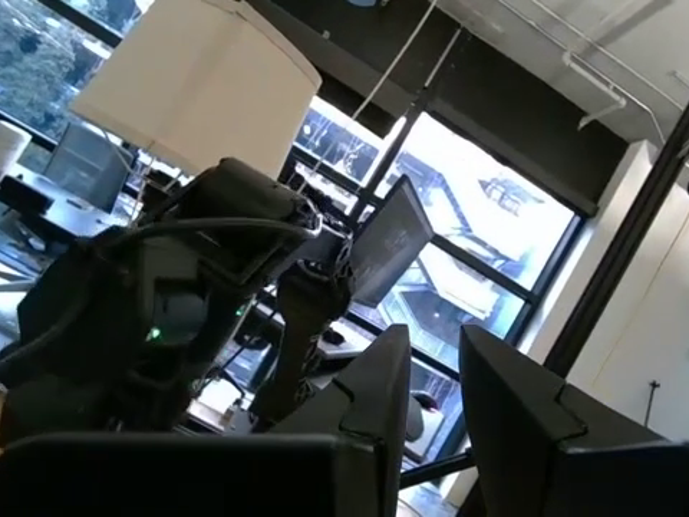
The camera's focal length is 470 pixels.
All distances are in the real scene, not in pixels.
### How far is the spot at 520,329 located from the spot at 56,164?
Approximately 3.38 m.

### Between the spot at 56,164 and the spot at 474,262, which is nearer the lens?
The spot at 56,164, I think.

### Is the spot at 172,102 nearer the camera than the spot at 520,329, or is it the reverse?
That would be the spot at 172,102.

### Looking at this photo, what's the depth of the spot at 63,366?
Estimated at 0.24 m.

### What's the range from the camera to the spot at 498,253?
3.56 m, roughly.

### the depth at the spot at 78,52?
Around 3.26 m.

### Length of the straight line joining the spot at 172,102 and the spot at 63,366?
Looks like 0.36 m.

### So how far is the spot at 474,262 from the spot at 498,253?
About 0.21 m apart.

